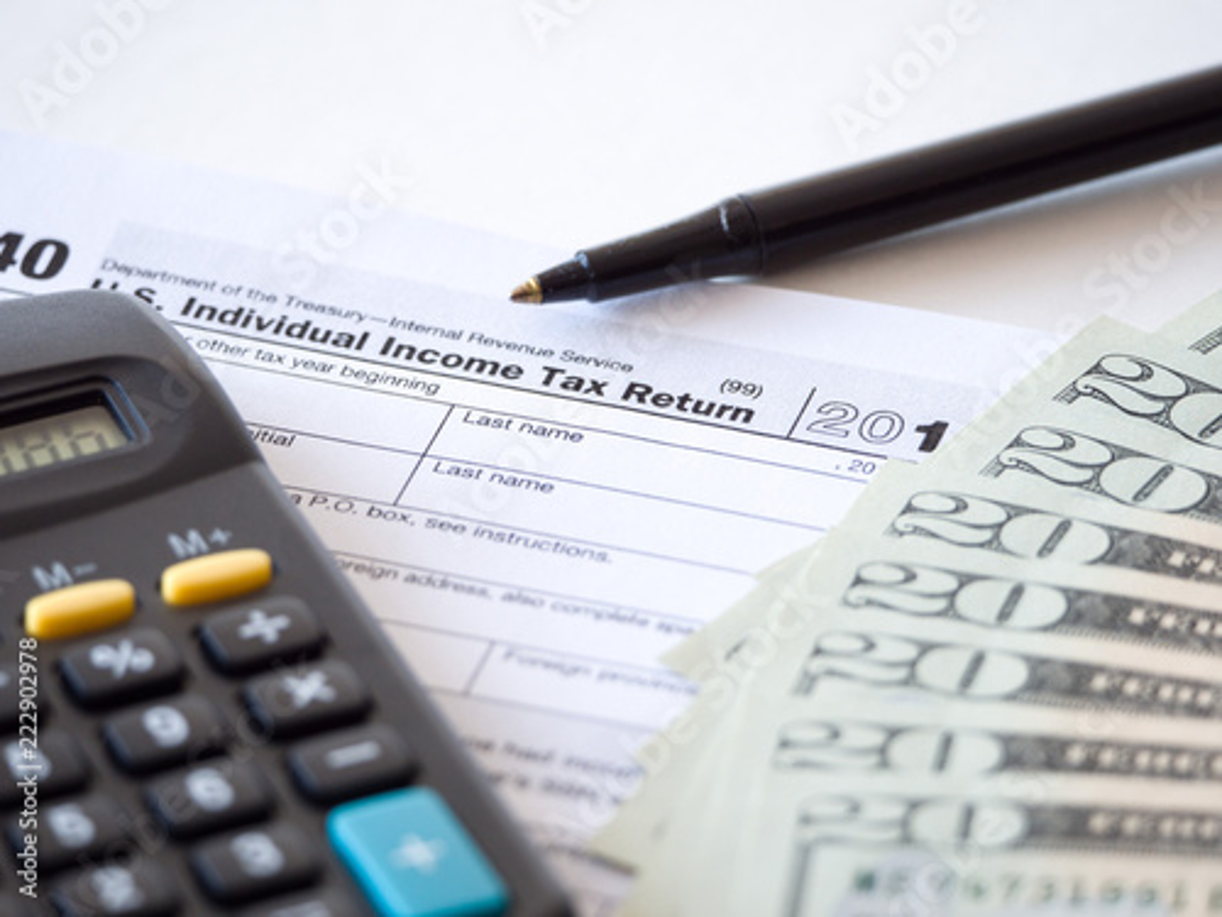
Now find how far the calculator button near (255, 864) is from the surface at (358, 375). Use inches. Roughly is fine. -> 3 inches.
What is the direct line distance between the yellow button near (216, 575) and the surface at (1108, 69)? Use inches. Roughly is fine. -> 6 inches.
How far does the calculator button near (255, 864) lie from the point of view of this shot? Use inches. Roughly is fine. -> 8 inches.
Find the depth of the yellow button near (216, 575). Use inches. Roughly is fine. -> 9 inches.
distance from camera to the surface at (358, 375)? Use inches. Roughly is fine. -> 11 inches.
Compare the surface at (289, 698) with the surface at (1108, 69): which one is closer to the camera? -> The surface at (289, 698).
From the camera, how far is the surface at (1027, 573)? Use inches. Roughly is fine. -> 10 inches.
